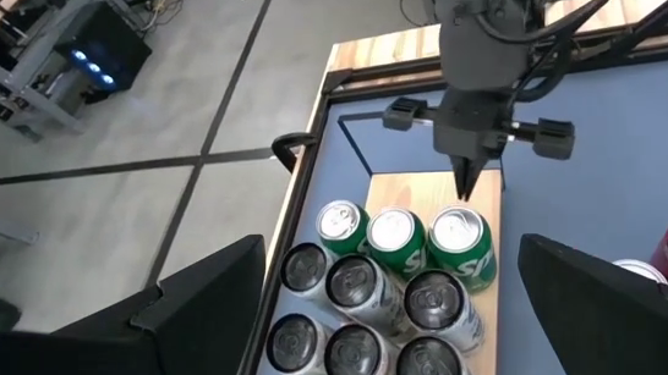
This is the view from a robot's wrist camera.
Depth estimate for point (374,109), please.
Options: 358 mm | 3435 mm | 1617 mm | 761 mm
761 mm
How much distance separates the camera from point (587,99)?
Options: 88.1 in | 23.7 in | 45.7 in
23.7 in
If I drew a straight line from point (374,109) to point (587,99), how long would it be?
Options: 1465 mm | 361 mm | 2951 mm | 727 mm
361 mm
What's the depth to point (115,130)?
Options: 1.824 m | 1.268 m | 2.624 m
2.624 m
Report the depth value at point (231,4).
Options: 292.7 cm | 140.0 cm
292.7 cm
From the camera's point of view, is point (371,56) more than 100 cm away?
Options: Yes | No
No
